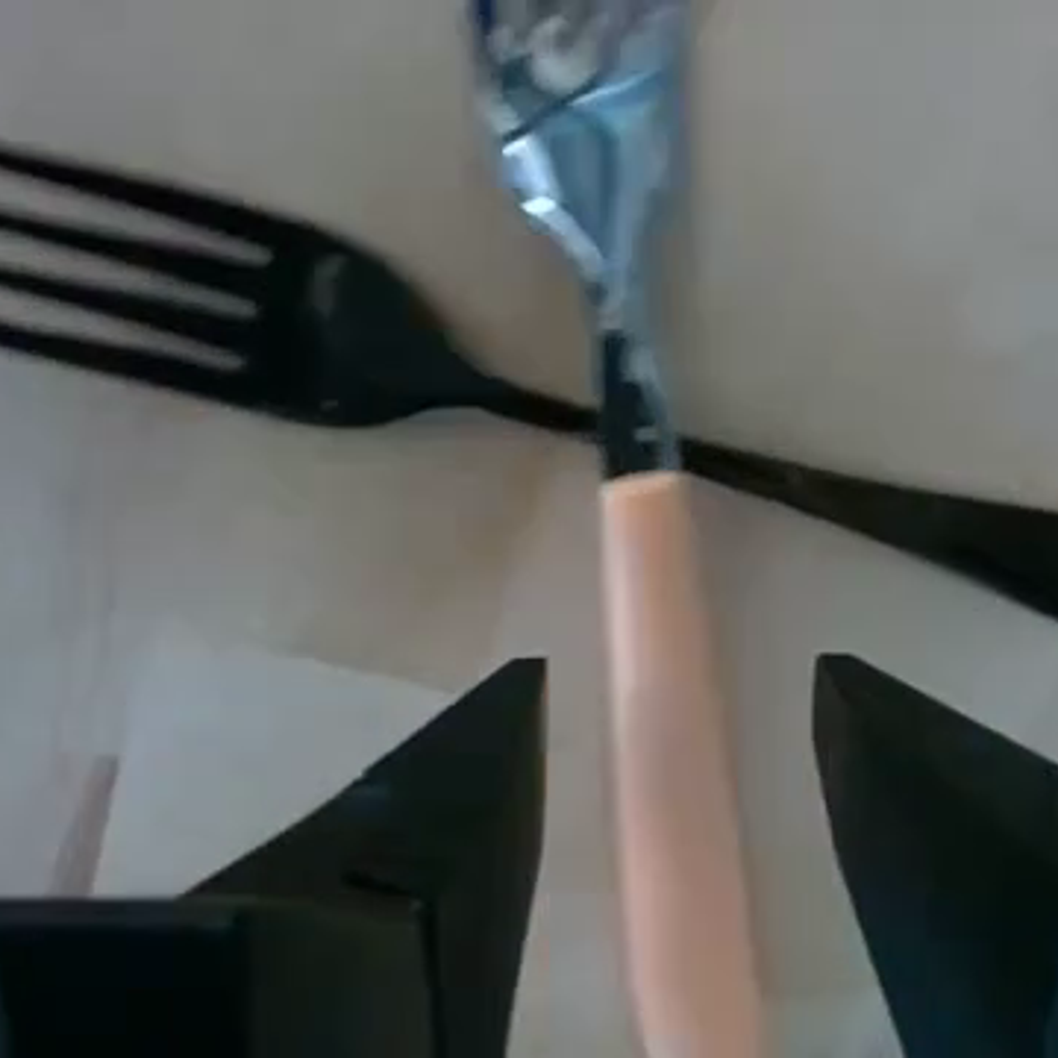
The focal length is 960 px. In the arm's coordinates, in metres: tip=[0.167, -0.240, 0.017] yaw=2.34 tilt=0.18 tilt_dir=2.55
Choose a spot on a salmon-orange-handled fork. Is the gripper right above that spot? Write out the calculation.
Salmon-orange-handled fork: at (665, 733)
Going straight down, the gripper lands at: (651, 633)
Error right in the image ~ 0.002 m
Error up in the image ~ -0.014 m
Image right, in the arm's axes = (cos(yaw), sin(yaw)) = (cos(2.34), sin(2.34)) = (-0.696, 0.718)
Image up, in the arm's axes = (-sin(yaw), cos(yaw)) = (-0.718, -0.696)
Move = error right * image right + error up * image up = 0.002 * (-0.696, 0.718) + (-0.014) * (-0.718, -0.696) = (0.009, 0.011) m
Target = tip + move = (0.167, -0.240) + (0.009, 0.011) = (0.176, -0.229) m
Length of the move = sqrt(0.009**2 + 0.011**2) = 0.014 m
Lined up (within 0.02 m)? 0.014 < 0.02, so yes
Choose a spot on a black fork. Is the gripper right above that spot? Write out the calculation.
Black fork: at (333, 310)
Going straight down, the gripper lands at: (651, 633)
Error right in the image ~ -0.039 m
Error up in the image ~ 0.043 m
Image right, in the arm's axes = (cos(yaw), sin(yaw)) = (cos(2.34), sin(2.34)) = (-0.696, 0.718)
Image up, in the arm's axes = (-sin(yaw), cos(yaw)) = (-0.718, -0.696)
Move = error right * image right + error up * image up = -0.039 * (-0.696, 0.718) + 0.043 * (-0.718, -0.696) = (-0.004, -0.058) m
Target = tip + move = (0.167, -0.240) + (-0.004, -0.058) = (0.163, -0.298) m
Length of the move = sqrt((-0.004)**2 + (-0.058)**2) = 0.058 m
Lined up (within 0.02 m)? 0.058 >= 0.02, so no
